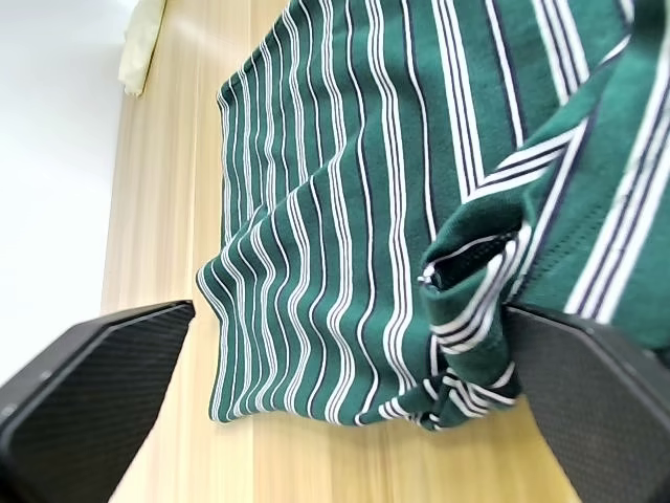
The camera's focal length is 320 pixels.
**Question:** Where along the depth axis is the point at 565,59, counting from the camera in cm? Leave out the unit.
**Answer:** 10.1

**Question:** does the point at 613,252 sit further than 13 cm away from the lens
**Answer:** no

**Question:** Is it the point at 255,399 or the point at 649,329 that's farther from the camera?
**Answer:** point at 255,399

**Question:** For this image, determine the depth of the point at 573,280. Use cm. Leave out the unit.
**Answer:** 8.7

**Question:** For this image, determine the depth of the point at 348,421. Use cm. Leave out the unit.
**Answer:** 14.2

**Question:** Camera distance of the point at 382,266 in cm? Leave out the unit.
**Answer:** 14.2

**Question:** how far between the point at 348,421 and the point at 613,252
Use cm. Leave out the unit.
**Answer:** 11.6

